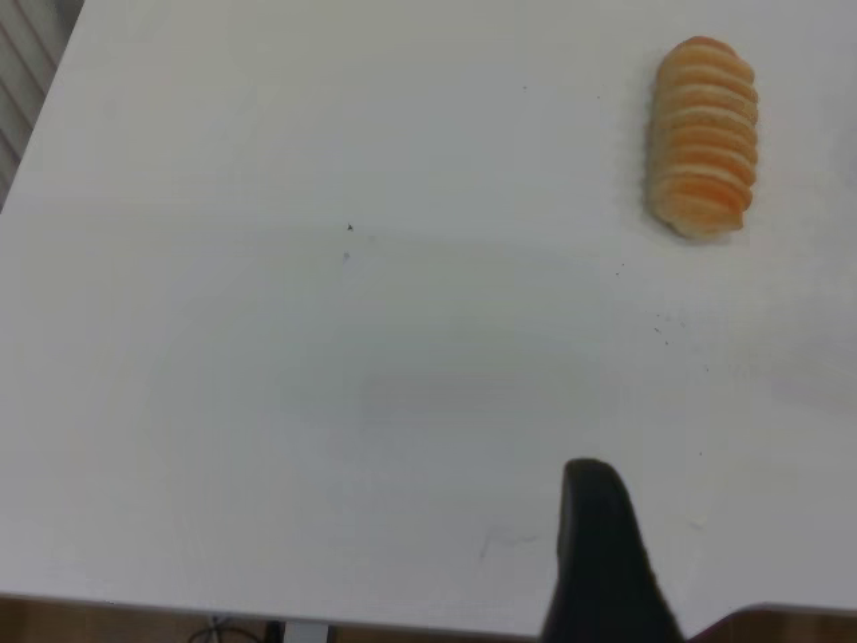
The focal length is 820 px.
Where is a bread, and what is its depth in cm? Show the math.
Pixel: (703, 157)
Edge pixels: (652, 134), (756, 141)
Span in the image = sqrt((756 - 652)^2 + (141 - 134)^2) = 104 px
Actual span ≈ 6.2 cm
Depth = focal length * actual span / span in the image = 820 * 6.2 / 104 = 48.9 cm
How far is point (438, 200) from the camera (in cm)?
51.2
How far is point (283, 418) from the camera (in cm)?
44.5
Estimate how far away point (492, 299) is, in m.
0.481
